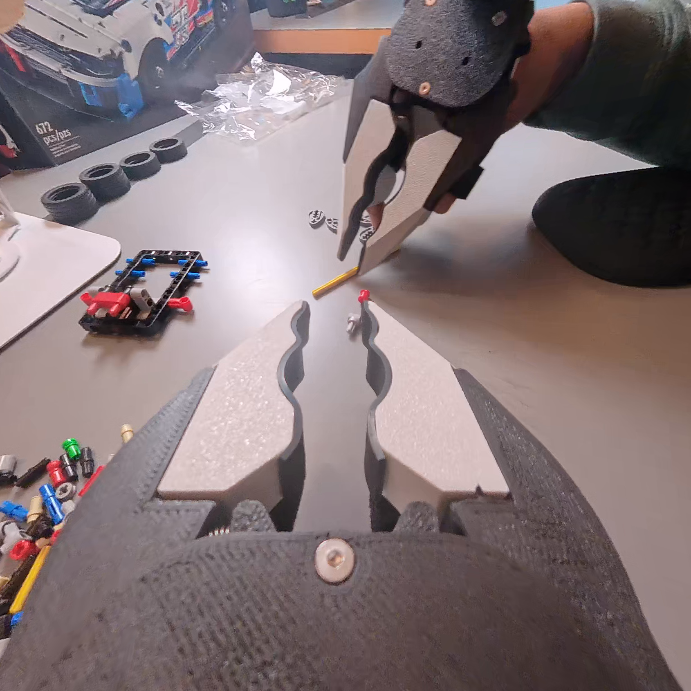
further back: the surface at (558,149) or the small grey pin @ (352,321) ... the surface at (558,149)
distance from the small grey pin @ (352,321) to the surface at (108,268) ... 8.8 inches
3D dist the surface at (422,38) to the surface at (266,45) ... 22.9 inches
viewer distance to the surface at (108,268) ... 10.8 inches
farther from lens, the surface at (39,524) or the surface at (422,38) ... the surface at (422,38)
the surface at (266,45) depth from viewpoint ... 22.8 inches
